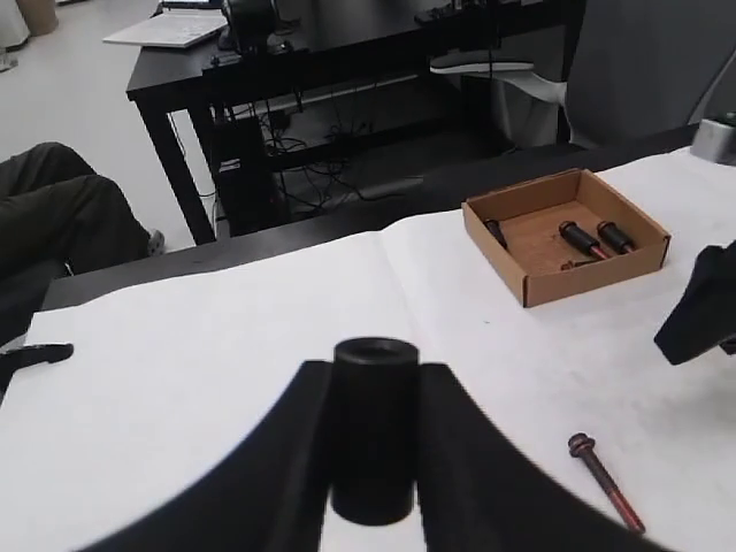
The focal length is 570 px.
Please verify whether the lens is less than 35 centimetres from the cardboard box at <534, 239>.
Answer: Nope.
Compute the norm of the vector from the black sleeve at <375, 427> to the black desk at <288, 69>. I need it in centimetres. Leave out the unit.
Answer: 134.7
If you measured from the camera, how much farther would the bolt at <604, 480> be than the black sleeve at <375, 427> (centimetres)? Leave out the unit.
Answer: 29.7
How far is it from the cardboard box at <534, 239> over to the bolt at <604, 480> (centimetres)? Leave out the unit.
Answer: 29.5
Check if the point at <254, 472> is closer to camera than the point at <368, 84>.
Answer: Yep.
